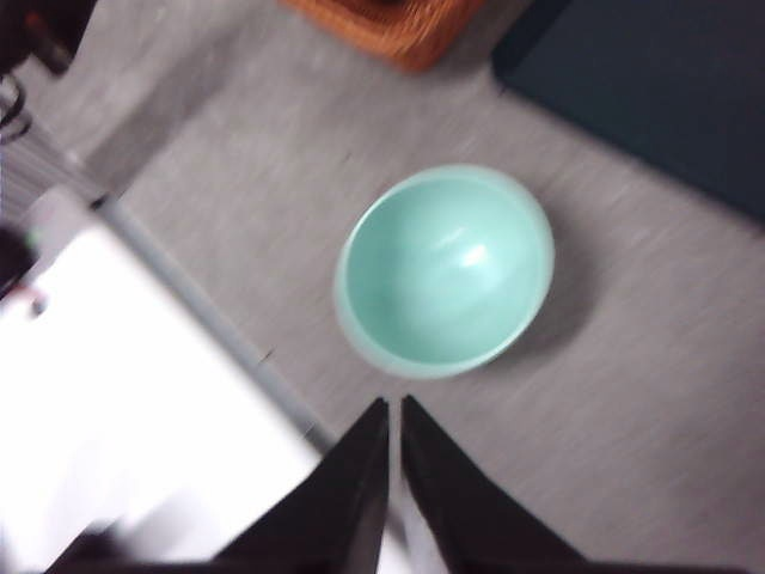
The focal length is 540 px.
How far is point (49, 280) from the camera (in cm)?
46.1
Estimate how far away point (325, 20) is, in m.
0.386
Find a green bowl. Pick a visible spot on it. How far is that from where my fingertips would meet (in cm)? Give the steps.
Where the fingertips would meet: pixel (396, 415), depth ≈ 12.3 cm
Green bowl: pixel (446, 269), depth ≈ 35.4 cm
Ahead = object depth − fingertip depth = 35.4 − 12.3 = 23.1 cm
Right of the fingertips ≈ 3.5 cm
Down from the fingertips ≈ -4.0 cm
Straight-line distance = √(ahead² + right² + down²) = √(23.1² + 3.5² + (-4.0)²) = 23.7 cm
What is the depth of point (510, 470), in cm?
30.3
